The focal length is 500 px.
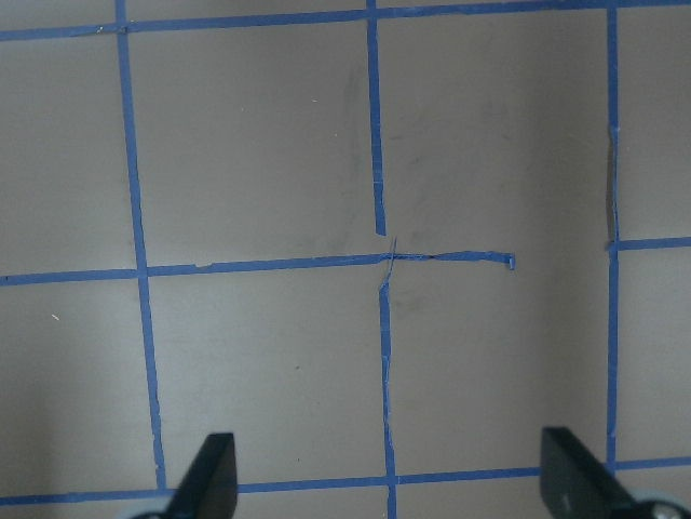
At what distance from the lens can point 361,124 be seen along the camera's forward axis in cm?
48.9

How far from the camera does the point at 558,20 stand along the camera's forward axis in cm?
47.9

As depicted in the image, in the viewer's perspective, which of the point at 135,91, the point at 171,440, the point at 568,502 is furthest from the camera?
the point at 171,440

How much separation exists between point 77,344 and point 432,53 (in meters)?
0.457

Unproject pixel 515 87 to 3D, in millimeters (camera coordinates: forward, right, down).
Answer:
(486, 164, -169)

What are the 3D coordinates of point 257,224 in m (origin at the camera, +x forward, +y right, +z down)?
(0.499, -0.089, -0.037)

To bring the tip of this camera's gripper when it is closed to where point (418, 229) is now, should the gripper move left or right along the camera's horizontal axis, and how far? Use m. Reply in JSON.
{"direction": "right", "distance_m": 0.059}

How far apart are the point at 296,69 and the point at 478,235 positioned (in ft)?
0.790

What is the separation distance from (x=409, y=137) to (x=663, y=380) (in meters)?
0.364

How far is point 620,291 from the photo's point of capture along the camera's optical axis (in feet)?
1.673

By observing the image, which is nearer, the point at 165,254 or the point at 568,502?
the point at 568,502

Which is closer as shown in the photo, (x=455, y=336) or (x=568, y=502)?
(x=568, y=502)

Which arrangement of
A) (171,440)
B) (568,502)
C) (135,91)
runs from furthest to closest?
(171,440) → (135,91) → (568,502)

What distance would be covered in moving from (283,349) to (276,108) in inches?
9.44

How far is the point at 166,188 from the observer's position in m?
0.493

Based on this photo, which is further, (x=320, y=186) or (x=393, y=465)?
(x=393, y=465)

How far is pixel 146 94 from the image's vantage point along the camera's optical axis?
483 millimetres

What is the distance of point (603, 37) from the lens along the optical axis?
482 millimetres

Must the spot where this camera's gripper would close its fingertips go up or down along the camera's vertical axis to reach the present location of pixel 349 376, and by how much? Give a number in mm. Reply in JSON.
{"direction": "down", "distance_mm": 61}

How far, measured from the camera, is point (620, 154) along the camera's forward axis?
19.46 inches

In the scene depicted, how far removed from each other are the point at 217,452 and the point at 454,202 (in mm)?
407

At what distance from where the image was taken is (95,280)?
50.3 cm

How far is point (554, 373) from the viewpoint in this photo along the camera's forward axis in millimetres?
519

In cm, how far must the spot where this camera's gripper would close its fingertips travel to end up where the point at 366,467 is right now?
40.0

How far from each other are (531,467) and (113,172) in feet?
1.719

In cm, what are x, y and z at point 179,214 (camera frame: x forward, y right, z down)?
(49.6, -16.5, -4.6)

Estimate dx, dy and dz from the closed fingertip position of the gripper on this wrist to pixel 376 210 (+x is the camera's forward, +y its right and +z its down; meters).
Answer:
(0.338, 0.017, -0.108)
